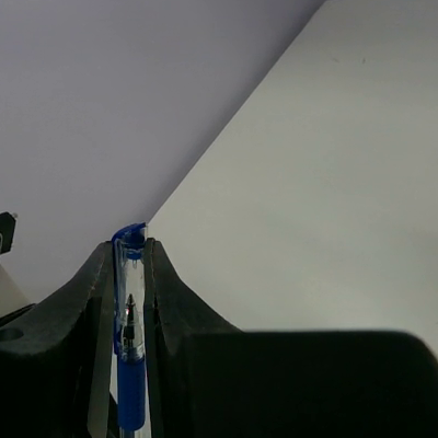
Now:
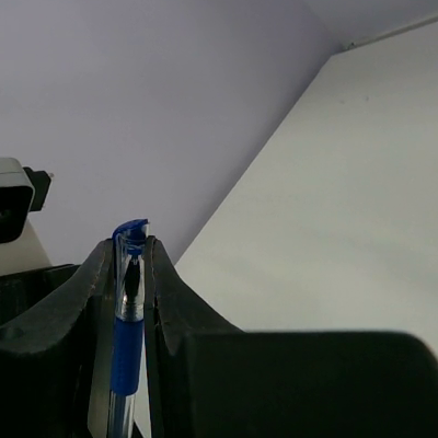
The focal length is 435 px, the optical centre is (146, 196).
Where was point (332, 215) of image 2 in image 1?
[317, 195]
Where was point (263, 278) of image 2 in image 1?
[240, 256]
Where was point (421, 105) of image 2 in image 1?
[423, 80]
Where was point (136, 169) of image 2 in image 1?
[108, 120]
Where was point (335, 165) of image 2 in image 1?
[323, 137]
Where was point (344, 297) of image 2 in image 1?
[325, 292]
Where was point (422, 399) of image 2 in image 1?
on the gripper
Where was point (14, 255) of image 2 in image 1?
moved
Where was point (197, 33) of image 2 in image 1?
out of view
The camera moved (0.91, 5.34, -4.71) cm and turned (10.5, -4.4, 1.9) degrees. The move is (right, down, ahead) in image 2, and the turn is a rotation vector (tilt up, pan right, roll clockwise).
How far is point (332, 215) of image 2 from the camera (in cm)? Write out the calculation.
In image 1: (317, 195)
Lens distortion: small
With the camera's turn undone = (317, 195) rotated by (-10.5, 4.4, -1.9) degrees = (361, 270)
Shift in y = 270 - 215 = 55 px
Pixels from centre = 270 - 196 = 74 px
Depth = (focal length * move down - pixels from centre * move ahead) / shift = (435 * 5.34 - 74 * (-4.71)) / 55 = (2322.9 - (-348.54)) / 55 = 2671.44 / 55 = 48.6 cm
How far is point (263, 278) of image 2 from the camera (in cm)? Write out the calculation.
In image 1: (240, 256)
Lens distortion: small
With the camera's turn undone = (240, 256) rotated by (-10.5, 4.4, -1.9) degrees = (284, 338)
Shift in y = 338 - 278 = 60 px
Pixels from centre = 338 - 196 = 142 px
Depth = (focal length * move down - pixels from centre * move ahead) / shift = (435 * 5.34 - 142 * (-4.71)) / 60 = (2322.9 - (-668.82)) / 60 = 2991.72 / 60 = 49.9 cm
